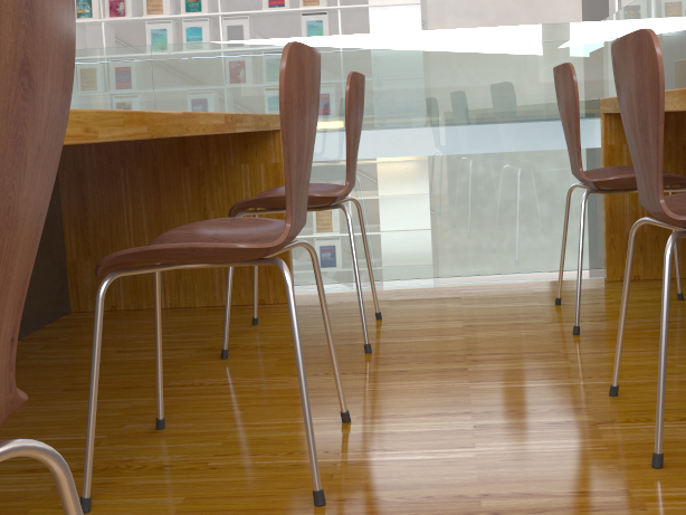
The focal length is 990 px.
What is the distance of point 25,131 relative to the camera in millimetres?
614

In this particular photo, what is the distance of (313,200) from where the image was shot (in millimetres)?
2456

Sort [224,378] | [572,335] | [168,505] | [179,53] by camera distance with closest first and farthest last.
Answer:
[168,505] < [224,378] < [572,335] < [179,53]

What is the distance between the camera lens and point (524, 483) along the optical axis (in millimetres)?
1530

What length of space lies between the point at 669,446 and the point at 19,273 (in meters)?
1.29

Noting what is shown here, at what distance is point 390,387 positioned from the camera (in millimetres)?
2133

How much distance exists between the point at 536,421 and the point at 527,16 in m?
11.7

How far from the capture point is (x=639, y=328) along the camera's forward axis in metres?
2.53

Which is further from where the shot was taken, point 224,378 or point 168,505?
point 224,378

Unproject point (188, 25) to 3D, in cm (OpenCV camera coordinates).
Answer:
(-141, -212, 912)

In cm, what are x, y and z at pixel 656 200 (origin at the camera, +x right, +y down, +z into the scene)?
(53, -10, 163)

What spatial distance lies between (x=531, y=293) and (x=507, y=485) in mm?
1658

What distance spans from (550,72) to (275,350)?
1372mm

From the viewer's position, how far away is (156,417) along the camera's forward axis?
194 cm

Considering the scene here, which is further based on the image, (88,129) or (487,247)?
(487,247)

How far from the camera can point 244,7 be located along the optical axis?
11206 millimetres

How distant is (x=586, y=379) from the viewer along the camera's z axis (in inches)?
82.4

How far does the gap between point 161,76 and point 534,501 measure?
7.23ft

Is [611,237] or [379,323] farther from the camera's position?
[611,237]

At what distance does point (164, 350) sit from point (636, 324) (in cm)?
125

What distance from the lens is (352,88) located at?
241cm

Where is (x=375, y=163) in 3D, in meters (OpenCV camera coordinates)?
(0.11, -0.31, 3.27)

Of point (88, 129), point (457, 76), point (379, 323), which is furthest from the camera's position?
point (457, 76)
